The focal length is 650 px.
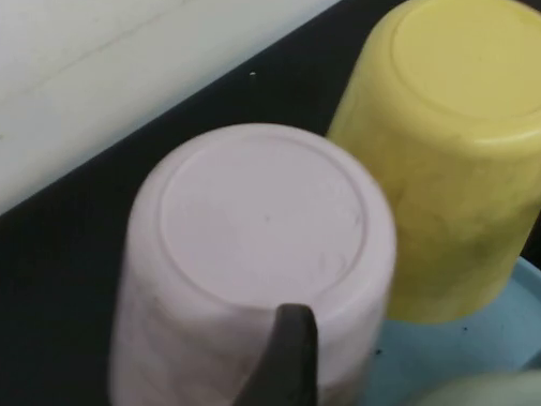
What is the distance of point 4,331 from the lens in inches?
10.42

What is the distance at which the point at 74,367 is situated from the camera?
257mm

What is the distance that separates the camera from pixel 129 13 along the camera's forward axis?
271mm

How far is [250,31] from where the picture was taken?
0.338 meters

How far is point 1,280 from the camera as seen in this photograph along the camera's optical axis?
0.913ft

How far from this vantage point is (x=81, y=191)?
305 millimetres

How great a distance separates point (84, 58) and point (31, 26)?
0.030 meters

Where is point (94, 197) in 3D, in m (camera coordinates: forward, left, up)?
(0.302, 0.081, 0.003)

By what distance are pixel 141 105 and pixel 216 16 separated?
0.056 m

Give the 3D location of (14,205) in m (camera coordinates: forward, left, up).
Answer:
(0.301, 0.118, -0.001)

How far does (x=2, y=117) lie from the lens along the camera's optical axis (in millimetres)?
269

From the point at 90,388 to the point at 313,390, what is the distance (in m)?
0.187

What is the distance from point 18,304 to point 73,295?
0.022 metres

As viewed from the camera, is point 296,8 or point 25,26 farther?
point 296,8

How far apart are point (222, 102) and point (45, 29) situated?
109mm

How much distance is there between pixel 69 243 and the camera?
0.289m

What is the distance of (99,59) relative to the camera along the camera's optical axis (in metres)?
0.277

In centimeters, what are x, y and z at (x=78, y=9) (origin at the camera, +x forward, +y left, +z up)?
(25.4, 7.5, 7.6)

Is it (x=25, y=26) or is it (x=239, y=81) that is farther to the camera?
(x=239, y=81)

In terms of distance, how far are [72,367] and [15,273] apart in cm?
5.2
